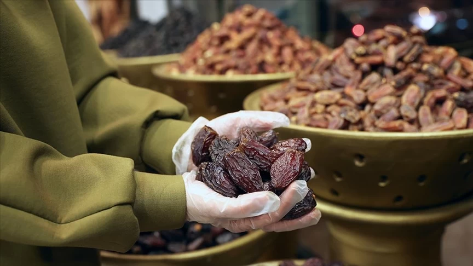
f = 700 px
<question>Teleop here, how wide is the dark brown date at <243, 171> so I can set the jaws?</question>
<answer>About 2.8 cm.</answer>
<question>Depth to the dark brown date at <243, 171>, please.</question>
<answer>About 74.5 cm.</answer>
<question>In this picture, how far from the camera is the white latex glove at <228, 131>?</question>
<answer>About 85.9 cm.</answer>
